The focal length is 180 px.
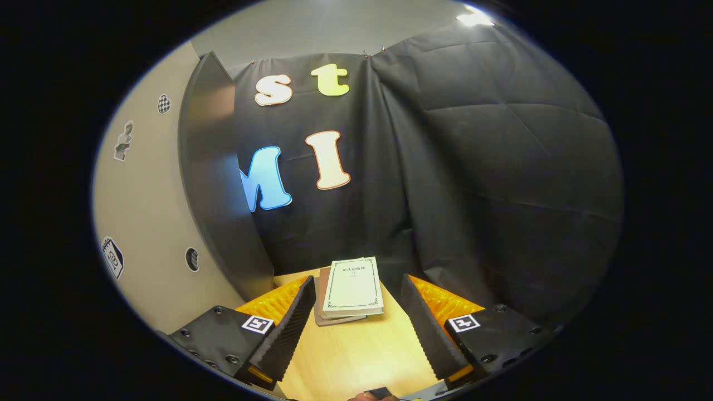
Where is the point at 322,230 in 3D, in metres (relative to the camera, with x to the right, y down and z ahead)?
(-0.171, 0.142, 0.849)

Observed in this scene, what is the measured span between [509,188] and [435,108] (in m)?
0.448

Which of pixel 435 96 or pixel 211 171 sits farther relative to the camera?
pixel 435 96

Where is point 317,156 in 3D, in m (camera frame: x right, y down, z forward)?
(-0.186, -0.256, 0.786)

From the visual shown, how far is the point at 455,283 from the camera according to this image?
2.110ft

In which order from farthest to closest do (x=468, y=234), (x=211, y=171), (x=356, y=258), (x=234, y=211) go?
(x=356, y=258) → (x=468, y=234) → (x=234, y=211) → (x=211, y=171)

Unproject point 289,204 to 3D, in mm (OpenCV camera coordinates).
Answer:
(-307, 0, 771)

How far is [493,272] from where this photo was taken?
1.662ft

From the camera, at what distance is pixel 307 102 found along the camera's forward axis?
0.724 metres

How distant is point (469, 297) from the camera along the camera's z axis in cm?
58.5

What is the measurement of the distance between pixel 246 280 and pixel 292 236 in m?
0.459

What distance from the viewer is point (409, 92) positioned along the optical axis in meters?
0.641

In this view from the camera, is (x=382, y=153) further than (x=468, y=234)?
Yes

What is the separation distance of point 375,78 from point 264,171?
0.821 meters

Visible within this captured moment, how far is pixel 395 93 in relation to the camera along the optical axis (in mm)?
710

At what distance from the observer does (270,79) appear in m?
0.608

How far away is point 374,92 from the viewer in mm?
780

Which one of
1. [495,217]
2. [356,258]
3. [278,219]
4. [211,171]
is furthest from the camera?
[356,258]

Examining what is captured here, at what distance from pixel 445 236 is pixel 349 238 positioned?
18.76 inches

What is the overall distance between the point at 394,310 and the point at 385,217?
19.86 inches

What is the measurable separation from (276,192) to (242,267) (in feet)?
1.457

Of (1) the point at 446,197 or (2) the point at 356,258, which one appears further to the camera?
(2) the point at 356,258

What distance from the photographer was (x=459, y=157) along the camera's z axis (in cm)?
56.2
